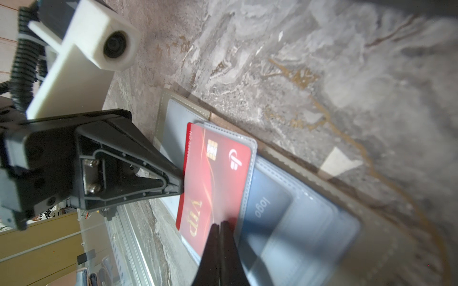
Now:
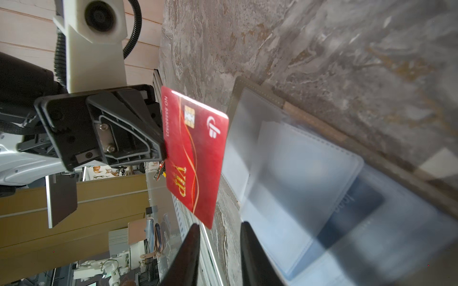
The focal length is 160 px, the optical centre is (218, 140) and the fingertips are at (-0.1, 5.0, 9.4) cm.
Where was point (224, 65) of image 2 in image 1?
[152, 78]
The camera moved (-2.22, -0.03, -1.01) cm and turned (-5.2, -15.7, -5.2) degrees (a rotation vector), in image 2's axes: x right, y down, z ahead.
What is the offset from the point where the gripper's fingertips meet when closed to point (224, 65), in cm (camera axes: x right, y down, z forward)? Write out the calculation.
Match in image 1: (152, 78)
Lens distortion: small
Without the rotation = (152, 78) rotated by (5.2, 15.7, 5.2) degrees = (204, 62)
Parallax in x = 204 − 224 = -20 px
Pixels from centre = 204 − 218 = -14 px
Depth = (focal length × move right − pixels from centre × move ahead) / parallax = (160 × (-2.22) − (-14) × (-1.01)) / (-20) = (-355.2 − 14.14) / (-20) = -369.34 / (-20) = 18.5 cm
Right of the camera ≈ 0.6 cm
Down from the camera ≈ -8.0 cm
Offset = (right, down, depth) − fingertips = (0.6, -8.0, 18.5) − (-0.1, 5.0, 9.4) = (0.7, -13.0, 9.1) cm
Between the fingers? no
